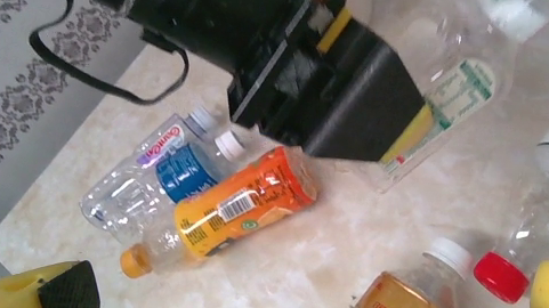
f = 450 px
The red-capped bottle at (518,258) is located 24.7 centimetres from the end effector's fingertips.
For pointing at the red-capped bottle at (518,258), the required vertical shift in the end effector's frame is down.
